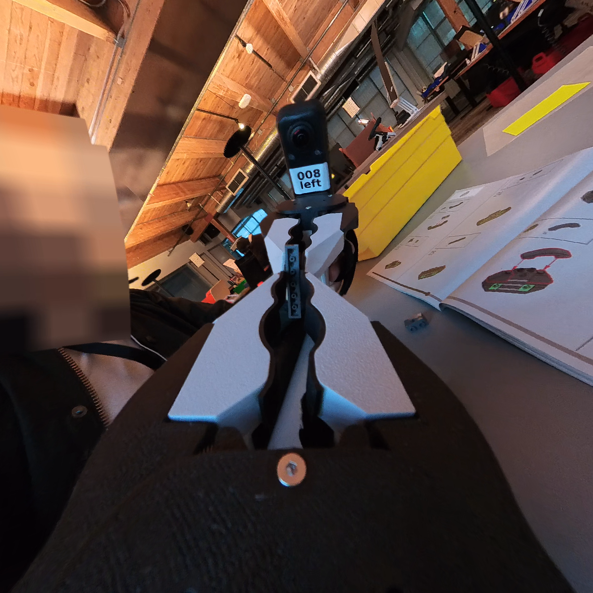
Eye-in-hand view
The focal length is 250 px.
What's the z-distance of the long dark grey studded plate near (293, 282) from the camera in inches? around 5.7 inches
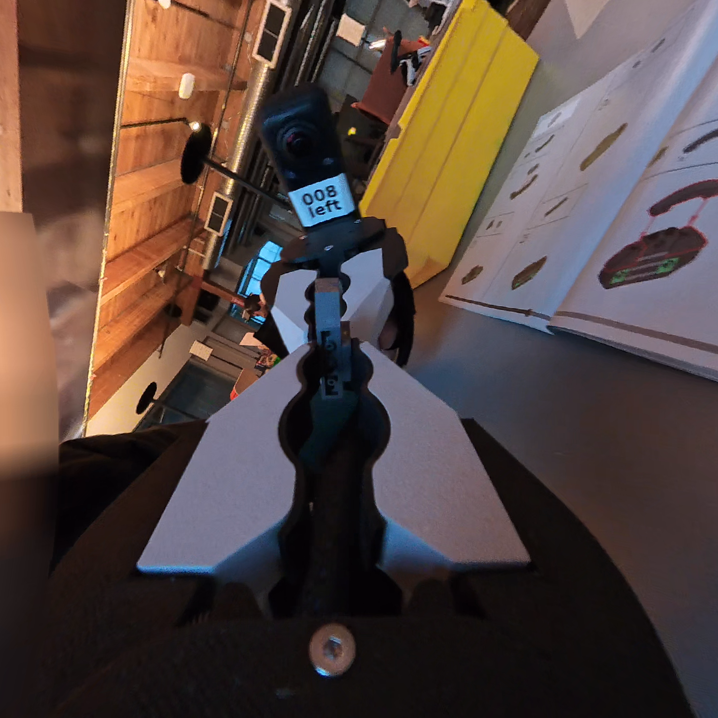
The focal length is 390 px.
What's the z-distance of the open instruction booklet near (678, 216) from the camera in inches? around 5.7 inches
